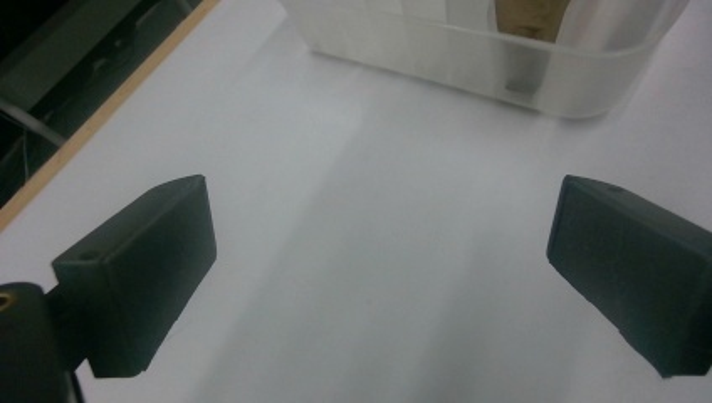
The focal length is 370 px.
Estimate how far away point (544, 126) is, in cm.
19.9
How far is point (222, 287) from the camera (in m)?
0.206
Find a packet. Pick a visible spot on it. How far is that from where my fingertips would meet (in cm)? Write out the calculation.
Where the fingertips would meet: pixel (388, 208), depth ≈ 11.2 cm
Packet: pixel (528, 15), depth ≈ 15.9 cm
Forward = object depth − fingertip depth = 15.9 − 11.2 = 4.7 cm
Right of the fingertips ≈ 6.5 cm
Down from the fingertips ≈ -8.3 cm
Total distance = √(forward² + right² + down²) = √(4.7² + 6.5² + (-8.3)²) = 11.5 cm
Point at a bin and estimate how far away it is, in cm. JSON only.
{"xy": [539, 71], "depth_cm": 17.2}
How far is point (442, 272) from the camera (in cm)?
17.6
